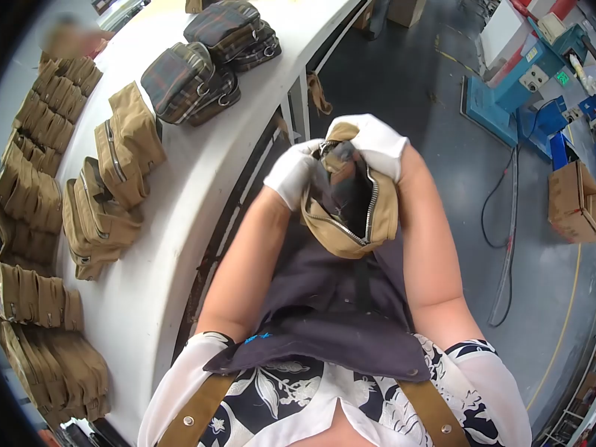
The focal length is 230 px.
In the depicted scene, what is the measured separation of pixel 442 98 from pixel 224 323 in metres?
1.970

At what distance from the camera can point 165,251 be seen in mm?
354

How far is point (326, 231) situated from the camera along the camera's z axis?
0.955ft

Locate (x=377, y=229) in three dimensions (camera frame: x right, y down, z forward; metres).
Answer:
(0.092, 0.007, 0.252)

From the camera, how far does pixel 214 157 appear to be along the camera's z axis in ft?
1.232

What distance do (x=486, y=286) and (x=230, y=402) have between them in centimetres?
157.3

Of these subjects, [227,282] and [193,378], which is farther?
[227,282]

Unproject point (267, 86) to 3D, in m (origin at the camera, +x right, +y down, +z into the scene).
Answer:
(-0.065, -0.270, 0.392)

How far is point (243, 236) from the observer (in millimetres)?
318

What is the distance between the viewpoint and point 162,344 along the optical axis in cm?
34.5

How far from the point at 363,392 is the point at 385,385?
0.024 m

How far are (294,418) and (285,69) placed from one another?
560 millimetres

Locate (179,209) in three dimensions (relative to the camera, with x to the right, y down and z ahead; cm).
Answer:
(-21.0, -2.6, 36.6)

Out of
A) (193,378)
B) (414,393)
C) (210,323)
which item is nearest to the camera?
(414,393)

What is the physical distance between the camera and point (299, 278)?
1.643 feet

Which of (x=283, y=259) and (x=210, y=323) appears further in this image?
(x=283, y=259)

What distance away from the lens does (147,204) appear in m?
0.378

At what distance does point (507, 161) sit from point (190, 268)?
213.1cm

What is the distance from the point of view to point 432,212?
24.9cm

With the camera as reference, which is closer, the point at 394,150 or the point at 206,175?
the point at 394,150

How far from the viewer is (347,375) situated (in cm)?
20.6

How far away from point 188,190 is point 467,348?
47.1 cm

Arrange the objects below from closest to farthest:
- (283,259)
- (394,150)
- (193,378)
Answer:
(193,378), (394,150), (283,259)
